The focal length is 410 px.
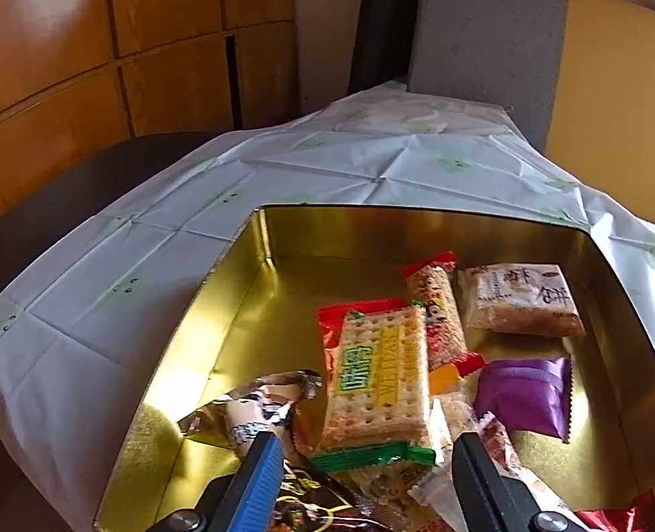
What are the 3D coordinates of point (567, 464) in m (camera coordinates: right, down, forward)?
(0.132, 0.106, 0.181)

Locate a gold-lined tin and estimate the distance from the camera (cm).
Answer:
(611, 354), 22.8 cm

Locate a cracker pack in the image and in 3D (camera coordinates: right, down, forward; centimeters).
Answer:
(376, 382), at (2.4, 5.6, 19.3)

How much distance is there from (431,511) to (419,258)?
0.211 m

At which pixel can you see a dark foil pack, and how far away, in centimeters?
(309, 509), 15.0 centimeters

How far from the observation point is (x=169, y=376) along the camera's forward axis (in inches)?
8.10

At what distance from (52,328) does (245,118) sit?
40.38 inches

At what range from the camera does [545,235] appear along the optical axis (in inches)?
11.64

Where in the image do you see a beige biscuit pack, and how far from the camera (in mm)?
[520, 301], 252 mm

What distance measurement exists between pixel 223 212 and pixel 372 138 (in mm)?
238

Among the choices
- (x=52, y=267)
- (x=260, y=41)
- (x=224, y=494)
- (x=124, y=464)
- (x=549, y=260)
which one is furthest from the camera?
(x=260, y=41)

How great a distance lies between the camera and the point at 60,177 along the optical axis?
25.60 inches

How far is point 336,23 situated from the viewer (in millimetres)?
1242

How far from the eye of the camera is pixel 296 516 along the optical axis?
0.146 metres

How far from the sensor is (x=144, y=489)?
17.0 cm

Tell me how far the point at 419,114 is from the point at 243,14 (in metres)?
0.707

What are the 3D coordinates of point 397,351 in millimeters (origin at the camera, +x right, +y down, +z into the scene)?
(36, 44, 208)

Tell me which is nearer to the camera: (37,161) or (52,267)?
(52,267)

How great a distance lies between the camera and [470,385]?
0.689ft

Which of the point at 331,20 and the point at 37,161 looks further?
the point at 331,20

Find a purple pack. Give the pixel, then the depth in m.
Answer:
(524,395), 0.182 m

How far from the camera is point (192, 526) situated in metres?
0.068
